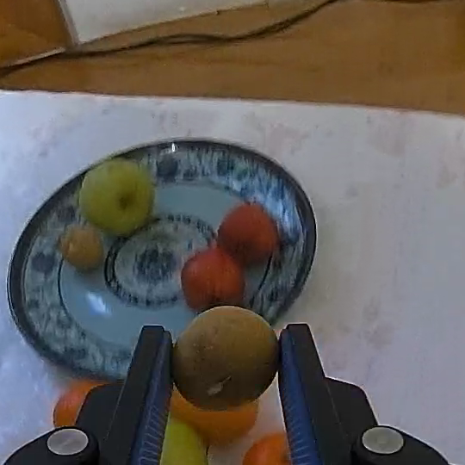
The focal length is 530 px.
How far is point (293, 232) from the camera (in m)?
0.286
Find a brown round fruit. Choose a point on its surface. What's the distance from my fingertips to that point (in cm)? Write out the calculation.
Where the fingertips would meet: at (235, 355), depth ≈ 12.9 cm
Brown round fruit: at (225, 362), depth ≈ 11.1 cm
Forward = object depth - fingertip depth = 11.1 - 12.9 = -1.8 cm
Right of the fingertips ≈ -0.2 cm
Down from the fingertips ≈ -0.3 cm
Straight-line distance = sqrt(forward^2 + right^2 + down^2) = sqrt((-1.8)^2 + (-0.2)^2 + (-0.3)^2) = 1.8 cm
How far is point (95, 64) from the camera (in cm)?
51.9
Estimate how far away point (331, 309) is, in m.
0.262
